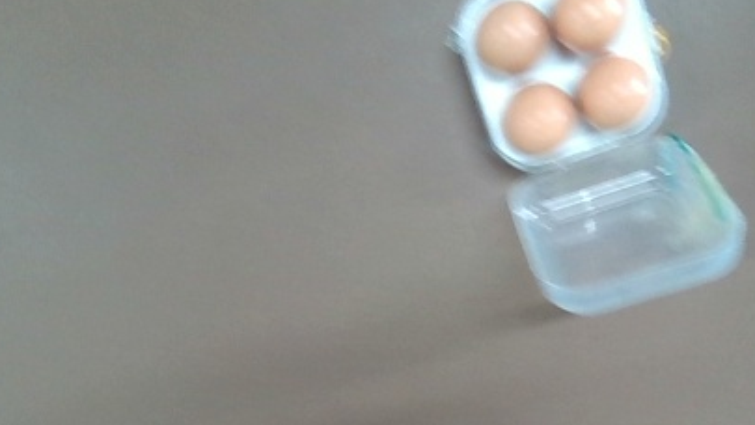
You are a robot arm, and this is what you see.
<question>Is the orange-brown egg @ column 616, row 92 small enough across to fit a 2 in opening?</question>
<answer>yep</answer>
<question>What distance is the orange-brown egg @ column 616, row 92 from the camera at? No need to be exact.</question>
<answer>39 cm</answer>
